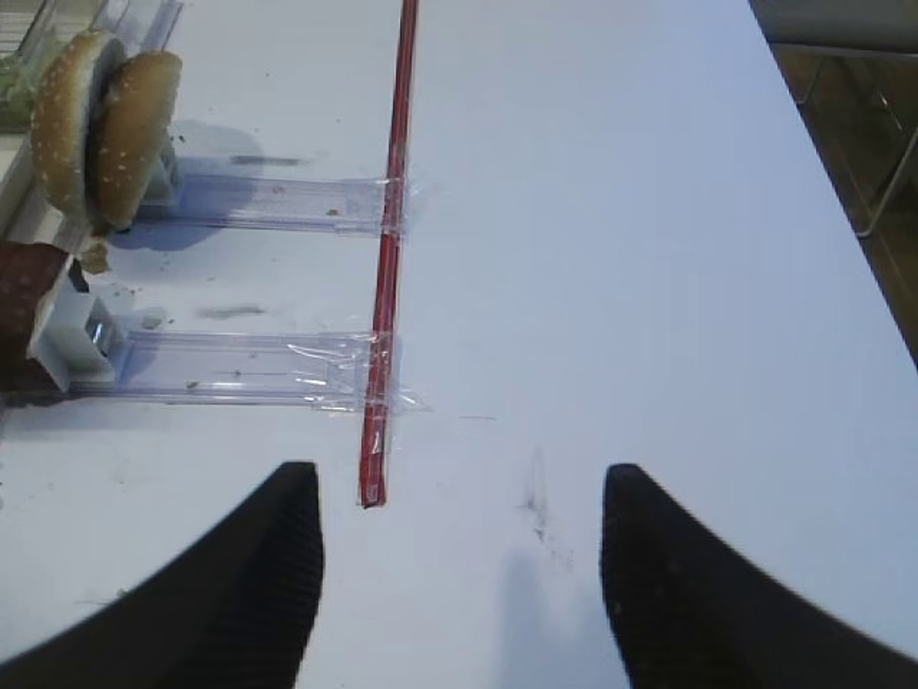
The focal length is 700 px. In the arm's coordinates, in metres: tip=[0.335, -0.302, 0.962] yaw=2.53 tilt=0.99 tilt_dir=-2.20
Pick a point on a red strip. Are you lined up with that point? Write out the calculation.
Red strip: at (386, 272)
Spot straight below the gripper: (442, 677)
Error right in the image ≈ -0.034 m
Error up in the image ≈ 0.193 m
Image right, in the arm's axes = (cos(yaw), sin(yaw)) = (cos(2.53), sin(2.53)) = (-0.819, 0.574)
Image up, in the arm's axes = (-sin(yaw), cos(yaw)) = (-0.574, -0.819)
Move = error right × image right + error up × image up = -0.034 × (-0.819, 0.574) + 0.193 × (-0.574, -0.819) = (-0.083, -0.178) m
Target = tip + move = (0.335, -0.302) + (-0.083, -0.178) = (0.252, -0.480) m
Length of the move = √((-0.083)² + (-0.178)²) = 0.196 m
Lined up (within 0.02 m)? 0.196 ≥ 0.02, so no
